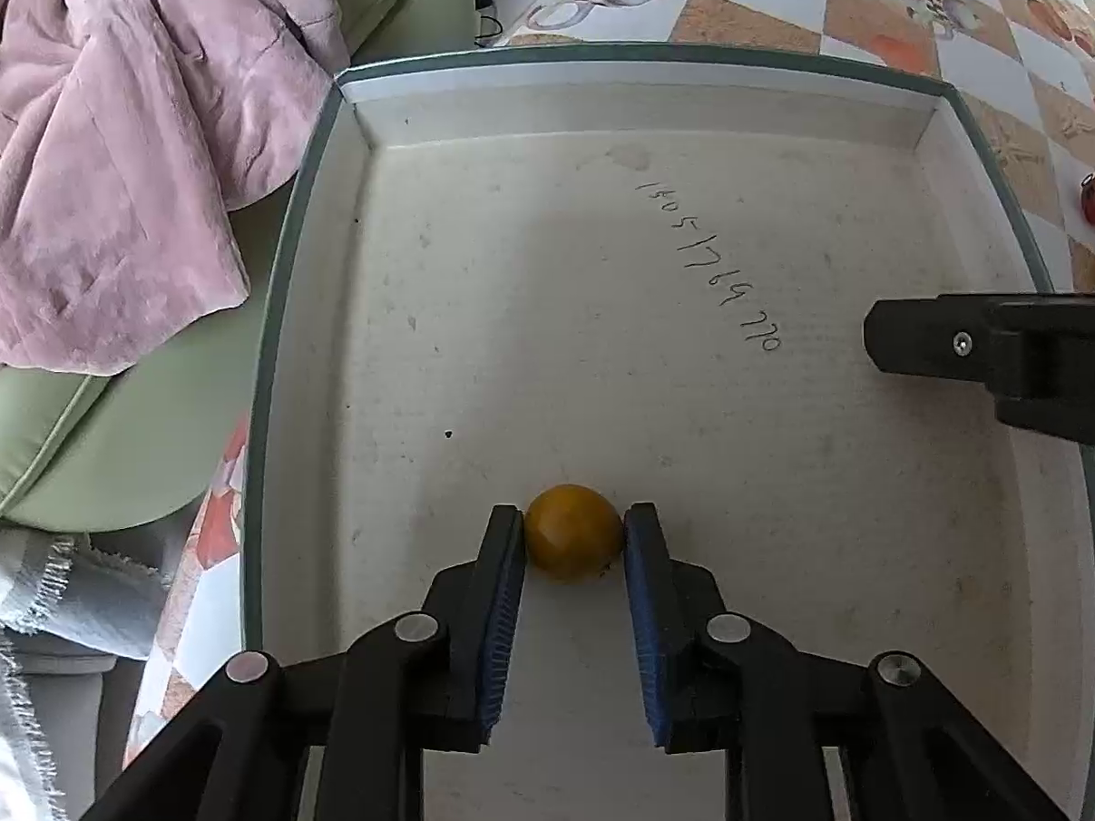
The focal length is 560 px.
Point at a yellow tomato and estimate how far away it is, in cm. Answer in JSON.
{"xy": [575, 543], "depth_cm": 11.0}
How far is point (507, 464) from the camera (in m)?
0.136
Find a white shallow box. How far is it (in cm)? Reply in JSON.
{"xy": [661, 122], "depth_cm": 16.8}
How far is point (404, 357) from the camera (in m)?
0.146
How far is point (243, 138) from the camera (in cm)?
34.8
